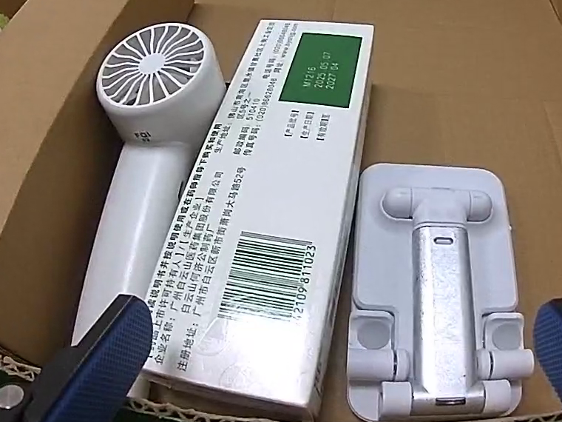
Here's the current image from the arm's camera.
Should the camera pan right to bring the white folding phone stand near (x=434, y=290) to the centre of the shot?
Yes.
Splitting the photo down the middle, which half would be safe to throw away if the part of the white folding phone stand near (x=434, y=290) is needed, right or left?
Left.
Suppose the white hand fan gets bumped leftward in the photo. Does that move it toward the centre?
No.
